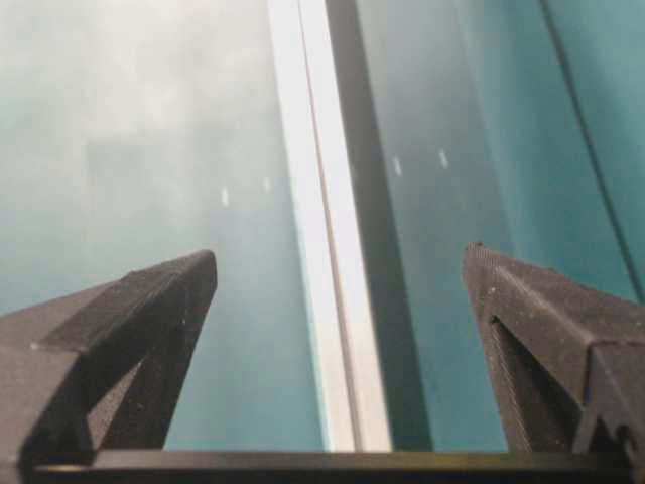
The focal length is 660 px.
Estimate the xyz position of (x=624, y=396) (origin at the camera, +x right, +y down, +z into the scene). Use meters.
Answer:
(0.037, 0.017, 0.078)

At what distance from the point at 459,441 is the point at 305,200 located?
0.559 ft

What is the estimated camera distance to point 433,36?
46.4 cm

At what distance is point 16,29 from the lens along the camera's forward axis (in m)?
0.508

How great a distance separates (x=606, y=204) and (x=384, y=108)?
15.5 centimetres

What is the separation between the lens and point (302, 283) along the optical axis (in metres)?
0.407

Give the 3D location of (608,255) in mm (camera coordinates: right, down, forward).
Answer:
(174, 3, 393)

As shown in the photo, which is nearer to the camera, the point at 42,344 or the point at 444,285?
the point at 42,344

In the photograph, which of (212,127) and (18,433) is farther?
(212,127)

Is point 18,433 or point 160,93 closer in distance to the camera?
point 18,433

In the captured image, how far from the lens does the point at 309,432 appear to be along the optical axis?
0.373 meters

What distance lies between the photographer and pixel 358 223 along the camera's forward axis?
41.6cm

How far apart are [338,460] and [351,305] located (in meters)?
0.319

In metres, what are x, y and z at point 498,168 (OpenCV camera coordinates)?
(0.116, -0.053, 0.421)

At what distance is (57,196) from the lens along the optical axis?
0.446m

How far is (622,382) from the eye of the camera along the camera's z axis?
0.081 metres

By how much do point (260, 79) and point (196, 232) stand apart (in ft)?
0.404

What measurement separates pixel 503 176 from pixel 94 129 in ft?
0.929

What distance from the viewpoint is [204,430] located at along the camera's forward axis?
379 mm

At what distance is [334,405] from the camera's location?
374mm

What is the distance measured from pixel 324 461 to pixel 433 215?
0.348 metres
